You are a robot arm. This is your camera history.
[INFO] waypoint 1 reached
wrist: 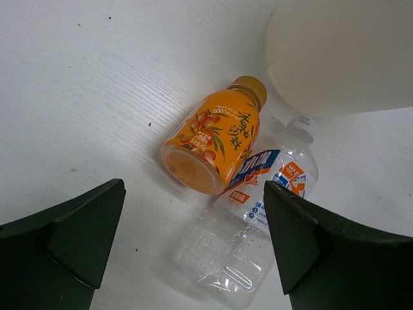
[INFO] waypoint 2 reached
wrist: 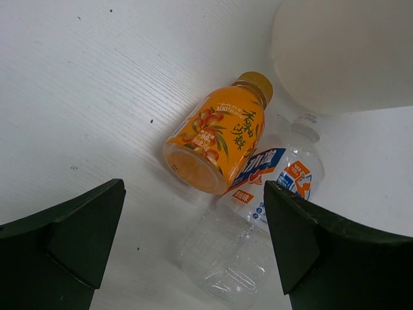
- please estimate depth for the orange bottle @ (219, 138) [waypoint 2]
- 18.6 centimetres
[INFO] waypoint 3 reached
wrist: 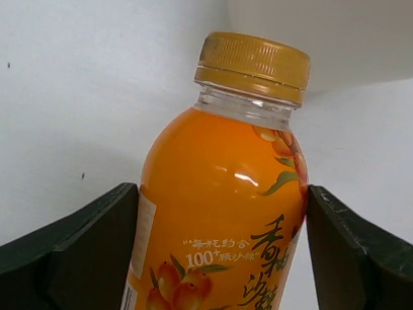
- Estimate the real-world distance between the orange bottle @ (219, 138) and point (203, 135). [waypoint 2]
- 1.2 centimetres
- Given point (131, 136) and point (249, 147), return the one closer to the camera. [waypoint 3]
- Point (249, 147)
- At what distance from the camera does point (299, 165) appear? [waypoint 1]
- 23.0 centimetres
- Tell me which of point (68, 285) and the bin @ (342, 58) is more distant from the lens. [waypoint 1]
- The bin @ (342, 58)
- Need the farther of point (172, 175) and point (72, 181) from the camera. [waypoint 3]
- Point (72, 181)
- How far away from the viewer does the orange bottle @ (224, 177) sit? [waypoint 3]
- 12.0 centimetres
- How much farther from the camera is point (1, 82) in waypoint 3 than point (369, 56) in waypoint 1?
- 13.8 centimetres
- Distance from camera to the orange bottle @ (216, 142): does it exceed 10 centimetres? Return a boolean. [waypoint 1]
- True
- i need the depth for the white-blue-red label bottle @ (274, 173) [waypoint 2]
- 21.8 centimetres
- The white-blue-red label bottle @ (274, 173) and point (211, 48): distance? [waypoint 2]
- 14.3 centimetres
